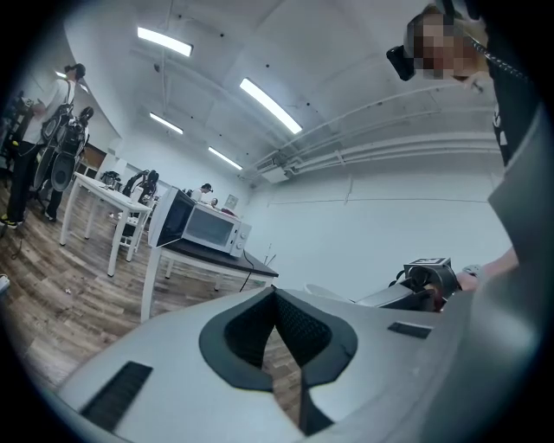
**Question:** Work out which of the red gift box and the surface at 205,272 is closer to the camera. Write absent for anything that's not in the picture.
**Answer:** absent

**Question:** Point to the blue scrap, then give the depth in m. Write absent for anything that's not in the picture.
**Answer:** absent

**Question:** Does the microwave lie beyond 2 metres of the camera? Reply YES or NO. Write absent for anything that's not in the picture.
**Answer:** NO

